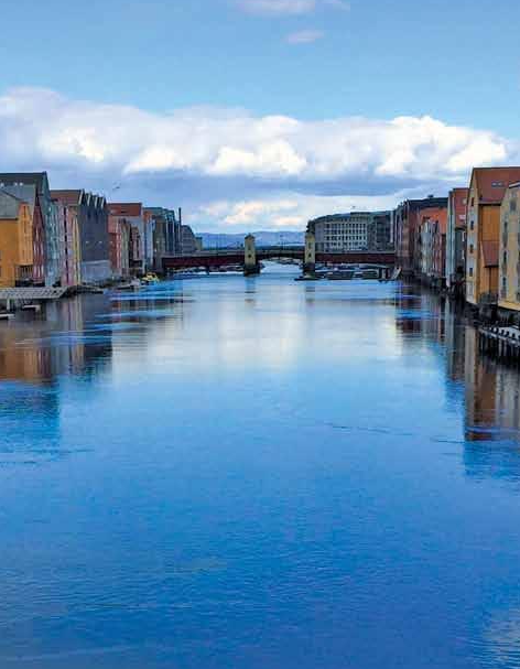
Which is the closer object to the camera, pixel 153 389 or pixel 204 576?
pixel 204 576

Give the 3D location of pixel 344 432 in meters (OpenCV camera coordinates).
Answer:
(4.09, 4.73, 40.52)

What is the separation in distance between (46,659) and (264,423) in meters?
24.5

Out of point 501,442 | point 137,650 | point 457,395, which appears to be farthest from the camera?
point 457,395

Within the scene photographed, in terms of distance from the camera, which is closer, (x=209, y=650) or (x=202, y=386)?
(x=209, y=650)

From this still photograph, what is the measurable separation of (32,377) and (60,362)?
281 inches

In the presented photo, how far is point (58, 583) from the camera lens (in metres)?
22.8

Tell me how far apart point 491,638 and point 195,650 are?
22.6ft

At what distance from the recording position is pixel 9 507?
29.1m

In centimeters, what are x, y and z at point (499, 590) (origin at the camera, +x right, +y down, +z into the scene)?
(636, 676, 2253)

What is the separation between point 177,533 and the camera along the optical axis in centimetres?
2656

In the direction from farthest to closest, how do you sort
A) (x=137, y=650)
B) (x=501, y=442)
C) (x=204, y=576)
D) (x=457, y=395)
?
(x=457, y=395) > (x=501, y=442) > (x=204, y=576) > (x=137, y=650)

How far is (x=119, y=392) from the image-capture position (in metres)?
51.1

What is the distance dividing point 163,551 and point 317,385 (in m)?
29.3

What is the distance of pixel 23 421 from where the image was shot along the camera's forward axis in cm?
4321

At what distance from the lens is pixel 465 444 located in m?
37.9

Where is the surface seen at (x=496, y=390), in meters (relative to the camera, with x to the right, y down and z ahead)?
(14.37, 3.36, 50.66)

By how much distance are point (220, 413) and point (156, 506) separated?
15.9 meters

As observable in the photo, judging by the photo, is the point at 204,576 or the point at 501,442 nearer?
the point at 204,576

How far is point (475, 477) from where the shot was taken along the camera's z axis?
32.7 metres

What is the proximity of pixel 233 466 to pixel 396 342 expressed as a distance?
4283 cm

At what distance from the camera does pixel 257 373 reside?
58.7 m

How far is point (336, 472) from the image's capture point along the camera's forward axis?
33.6 metres
